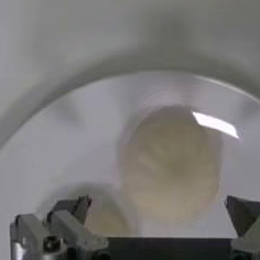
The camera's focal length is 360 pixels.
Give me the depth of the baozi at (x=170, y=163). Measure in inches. roughly 11.7 inches
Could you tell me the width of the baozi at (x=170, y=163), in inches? roughly 3.3 inches
